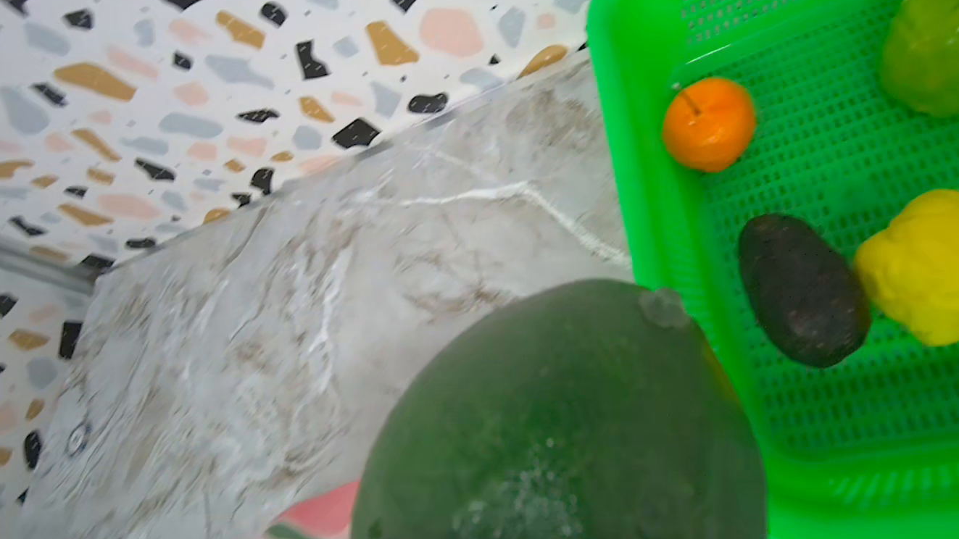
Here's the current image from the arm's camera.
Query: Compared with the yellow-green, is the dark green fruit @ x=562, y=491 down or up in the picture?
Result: Down.
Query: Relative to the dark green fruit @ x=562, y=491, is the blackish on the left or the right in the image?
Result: Right.
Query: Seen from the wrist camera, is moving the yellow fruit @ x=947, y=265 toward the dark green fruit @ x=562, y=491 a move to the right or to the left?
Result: Left.
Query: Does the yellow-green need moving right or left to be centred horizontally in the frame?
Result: Left.
